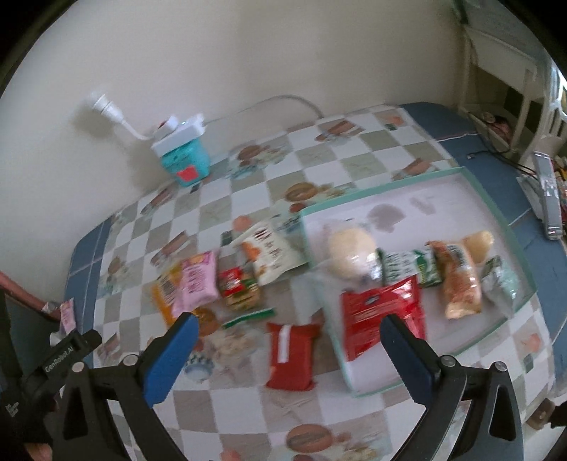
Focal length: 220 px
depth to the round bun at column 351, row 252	216 mm
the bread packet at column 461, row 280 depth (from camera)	173 mm
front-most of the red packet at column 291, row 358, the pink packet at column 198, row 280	the red packet
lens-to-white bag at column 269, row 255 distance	264 mm
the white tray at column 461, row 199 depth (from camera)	256 mm
